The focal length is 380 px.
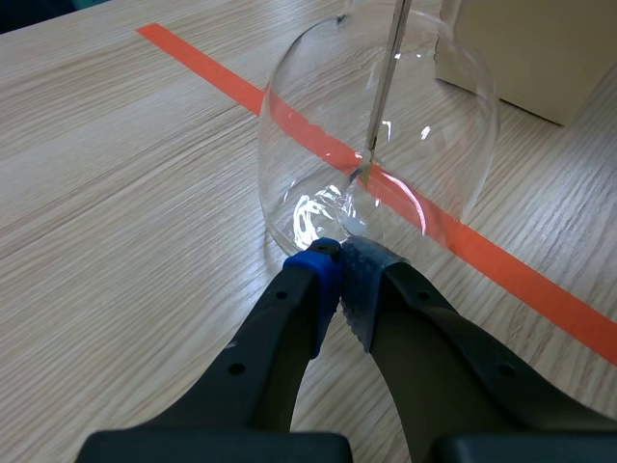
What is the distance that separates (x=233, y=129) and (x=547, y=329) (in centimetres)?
19.6

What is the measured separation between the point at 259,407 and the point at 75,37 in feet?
1.114

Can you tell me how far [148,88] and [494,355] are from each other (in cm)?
26.4

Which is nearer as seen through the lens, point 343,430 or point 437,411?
point 437,411

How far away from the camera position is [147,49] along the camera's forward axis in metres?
0.282

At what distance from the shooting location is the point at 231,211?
19.5 cm

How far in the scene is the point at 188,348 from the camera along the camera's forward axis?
0.503 feet

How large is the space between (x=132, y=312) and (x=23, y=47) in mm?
248

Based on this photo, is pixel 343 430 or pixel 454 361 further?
pixel 343 430

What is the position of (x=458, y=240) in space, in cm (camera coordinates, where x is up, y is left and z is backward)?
(0.0, -7.3, -18.8)

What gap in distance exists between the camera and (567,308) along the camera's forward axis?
0.169 meters

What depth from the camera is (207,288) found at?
169 mm

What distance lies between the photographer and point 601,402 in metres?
0.146

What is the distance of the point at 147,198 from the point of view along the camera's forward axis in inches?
7.79

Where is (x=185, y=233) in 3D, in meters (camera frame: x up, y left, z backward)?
(0.003, 0.062, -0.186)

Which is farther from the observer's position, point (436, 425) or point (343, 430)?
point (343, 430)

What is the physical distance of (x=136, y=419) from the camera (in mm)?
138

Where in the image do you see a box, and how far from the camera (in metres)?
(540, 58), 0.227 metres
